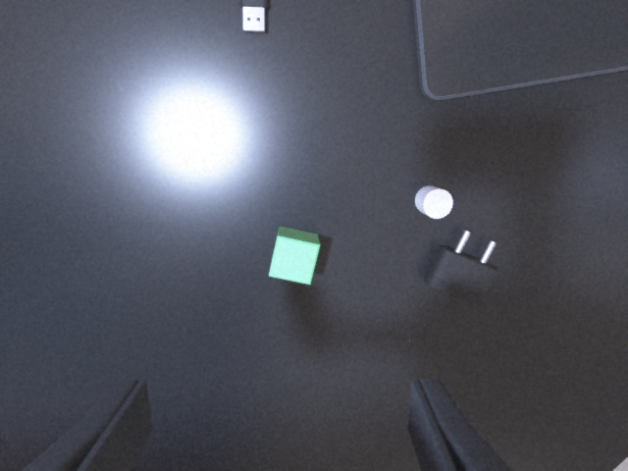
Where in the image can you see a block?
[294, 255]

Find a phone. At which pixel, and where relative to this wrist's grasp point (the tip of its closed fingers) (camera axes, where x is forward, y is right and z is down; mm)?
(515,43), offset (107, 126, -160)

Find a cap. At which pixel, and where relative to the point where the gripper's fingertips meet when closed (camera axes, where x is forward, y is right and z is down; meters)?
(434, 201), offset (0.118, 0.083, -0.070)

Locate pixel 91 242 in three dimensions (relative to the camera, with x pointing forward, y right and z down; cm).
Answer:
(24.4, -14.2, 0.5)

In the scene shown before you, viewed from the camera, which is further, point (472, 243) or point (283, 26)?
point (472, 243)

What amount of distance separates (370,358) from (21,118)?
0.880 feet

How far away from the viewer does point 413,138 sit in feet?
0.781

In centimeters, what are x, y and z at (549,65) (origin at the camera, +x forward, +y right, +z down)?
(22.4, 13.7, -10.0)

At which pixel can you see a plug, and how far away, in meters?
(461,272), 0.245 meters

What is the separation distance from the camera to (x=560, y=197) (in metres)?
0.252

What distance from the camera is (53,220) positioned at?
239 millimetres

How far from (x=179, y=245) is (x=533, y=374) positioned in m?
0.270

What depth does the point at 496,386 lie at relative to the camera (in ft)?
0.931

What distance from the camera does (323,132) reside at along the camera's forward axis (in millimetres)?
234

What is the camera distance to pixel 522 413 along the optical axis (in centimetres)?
29.1

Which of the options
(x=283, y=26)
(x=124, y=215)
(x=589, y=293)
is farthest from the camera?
(x=589, y=293)

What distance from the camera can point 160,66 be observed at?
22.1 centimetres

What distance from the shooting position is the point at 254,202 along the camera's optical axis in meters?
0.243

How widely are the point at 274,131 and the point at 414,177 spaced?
93 mm

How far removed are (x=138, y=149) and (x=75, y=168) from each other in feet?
0.134

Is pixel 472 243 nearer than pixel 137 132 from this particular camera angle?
No
